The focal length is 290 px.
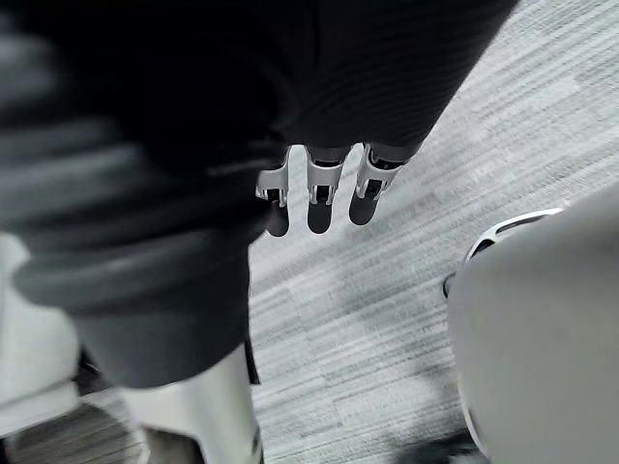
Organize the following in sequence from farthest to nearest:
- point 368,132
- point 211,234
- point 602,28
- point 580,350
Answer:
1. point 602,28
2. point 580,350
3. point 368,132
4. point 211,234

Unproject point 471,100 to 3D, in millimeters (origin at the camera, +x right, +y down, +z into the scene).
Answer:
(291, -244, 495)

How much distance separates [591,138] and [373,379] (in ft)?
1.71

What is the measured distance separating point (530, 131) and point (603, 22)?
0.20 meters

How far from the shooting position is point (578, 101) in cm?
43.9

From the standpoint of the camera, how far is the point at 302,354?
0.59 meters

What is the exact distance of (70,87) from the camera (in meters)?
0.03

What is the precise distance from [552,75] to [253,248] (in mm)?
608

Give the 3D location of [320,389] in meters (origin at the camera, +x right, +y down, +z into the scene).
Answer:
(0.039, 0.289, 0.576)

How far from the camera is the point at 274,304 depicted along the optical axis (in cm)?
62.4

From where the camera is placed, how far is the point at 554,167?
17.65 inches

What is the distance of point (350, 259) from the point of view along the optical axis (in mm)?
563

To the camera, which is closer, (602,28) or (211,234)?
(211,234)

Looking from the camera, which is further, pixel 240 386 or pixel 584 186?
pixel 584 186

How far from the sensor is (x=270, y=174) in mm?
117

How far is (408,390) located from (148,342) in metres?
0.57

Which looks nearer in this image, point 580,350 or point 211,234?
point 211,234

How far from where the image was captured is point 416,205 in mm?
521

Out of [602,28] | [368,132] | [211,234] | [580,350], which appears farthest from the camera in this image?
[602,28]

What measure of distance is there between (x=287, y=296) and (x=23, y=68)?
0.59 m

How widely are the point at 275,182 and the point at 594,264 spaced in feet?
0.49

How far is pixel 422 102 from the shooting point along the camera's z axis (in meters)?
0.06

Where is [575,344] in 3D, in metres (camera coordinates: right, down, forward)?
(0.132, 0.049, 0.137)
